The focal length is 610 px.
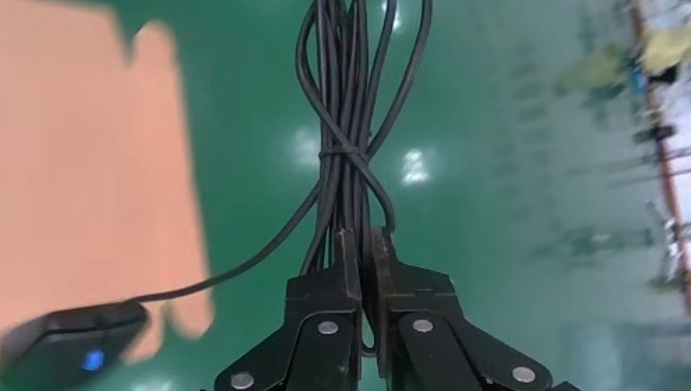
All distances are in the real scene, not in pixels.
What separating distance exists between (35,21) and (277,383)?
559 millimetres

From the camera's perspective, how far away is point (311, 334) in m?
0.112

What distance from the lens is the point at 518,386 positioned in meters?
0.097

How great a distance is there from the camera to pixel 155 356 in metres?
0.616

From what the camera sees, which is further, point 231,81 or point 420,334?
point 231,81

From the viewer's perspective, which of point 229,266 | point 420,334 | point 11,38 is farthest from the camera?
point 229,266

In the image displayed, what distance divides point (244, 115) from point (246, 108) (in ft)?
0.040

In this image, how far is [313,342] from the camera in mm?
109

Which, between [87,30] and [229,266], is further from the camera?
[229,266]

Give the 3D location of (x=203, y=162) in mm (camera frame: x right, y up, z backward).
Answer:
(-173, 39, -738)

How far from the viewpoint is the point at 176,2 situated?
2.495 feet

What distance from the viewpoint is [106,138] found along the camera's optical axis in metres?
0.586

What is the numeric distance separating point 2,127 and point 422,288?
487 mm

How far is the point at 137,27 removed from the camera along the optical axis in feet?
2.299

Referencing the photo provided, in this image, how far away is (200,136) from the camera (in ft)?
2.435

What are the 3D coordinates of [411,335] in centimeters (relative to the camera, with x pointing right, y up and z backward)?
(1.2, -2.5, -10.9)

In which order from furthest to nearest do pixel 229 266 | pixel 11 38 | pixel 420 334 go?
pixel 229 266
pixel 11 38
pixel 420 334

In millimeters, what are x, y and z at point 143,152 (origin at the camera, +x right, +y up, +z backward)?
(-207, 43, -620)

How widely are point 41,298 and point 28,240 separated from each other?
5.0 cm

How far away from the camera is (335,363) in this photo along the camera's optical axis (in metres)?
0.102

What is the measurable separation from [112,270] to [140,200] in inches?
3.09

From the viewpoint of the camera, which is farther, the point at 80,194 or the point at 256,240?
the point at 256,240

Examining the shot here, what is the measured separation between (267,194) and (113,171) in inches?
10.45
